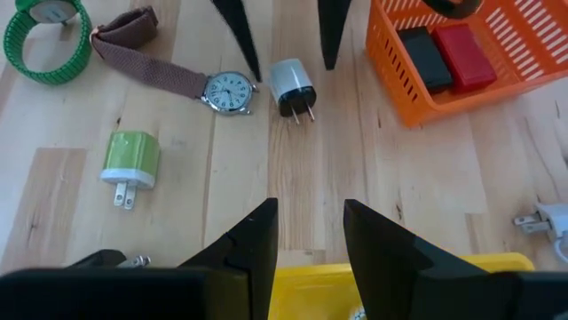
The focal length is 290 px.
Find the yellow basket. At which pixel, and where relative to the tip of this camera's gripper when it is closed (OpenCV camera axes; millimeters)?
(318,292), offset (13, 72, 90)

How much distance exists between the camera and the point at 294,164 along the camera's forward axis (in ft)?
0.75

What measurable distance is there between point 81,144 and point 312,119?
0.18 metres

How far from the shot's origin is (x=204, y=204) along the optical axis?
21.6cm

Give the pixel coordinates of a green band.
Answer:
(50, 28)

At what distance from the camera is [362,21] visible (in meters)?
0.28

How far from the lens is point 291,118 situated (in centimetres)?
24.2

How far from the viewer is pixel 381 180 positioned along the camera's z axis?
23.1 cm

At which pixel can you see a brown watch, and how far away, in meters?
(182, 79), 0.243 meters

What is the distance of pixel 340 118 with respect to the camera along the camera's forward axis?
246 mm

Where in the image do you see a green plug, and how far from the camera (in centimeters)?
(130,159), 19.3 centimeters

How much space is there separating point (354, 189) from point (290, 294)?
9.0 centimetres

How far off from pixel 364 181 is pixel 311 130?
59mm

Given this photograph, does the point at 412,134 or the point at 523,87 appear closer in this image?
the point at 523,87

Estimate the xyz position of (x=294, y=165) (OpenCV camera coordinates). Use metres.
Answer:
(0.008, 0.003, 0.230)

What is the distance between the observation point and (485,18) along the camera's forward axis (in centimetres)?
27.9

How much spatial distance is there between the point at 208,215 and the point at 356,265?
0.14m

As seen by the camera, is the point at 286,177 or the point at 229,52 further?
the point at 229,52

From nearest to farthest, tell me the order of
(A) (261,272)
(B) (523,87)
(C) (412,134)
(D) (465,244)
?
(A) (261,272), (B) (523,87), (D) (465,244), (C) (412,134)

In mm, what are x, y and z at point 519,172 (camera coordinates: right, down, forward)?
(198, 9, 241)

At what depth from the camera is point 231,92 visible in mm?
239
